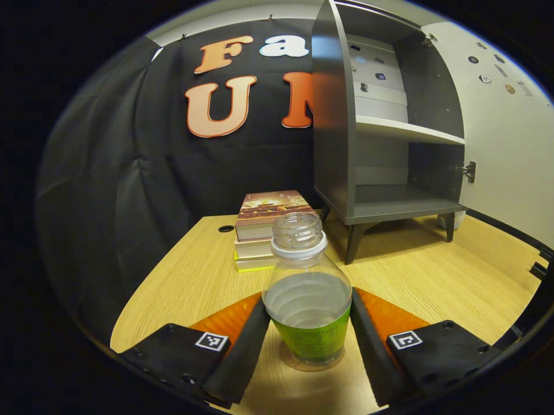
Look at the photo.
Q: Tell me whether pixel column 190, row 168 is closer to the camera than pixel column 228, row 257.
A: no
Q: How far does pixel column 275, row 101 lie from the point of view of this shot?
A: 0.607 metres
Q: Could you tell me how far apart pixel column 275, row 101 and pixel column 190, row 168 really are?
A: 0.463 metres
Q: From the camera, how far is pixel column 269, row 209?
A: 0.406 metres
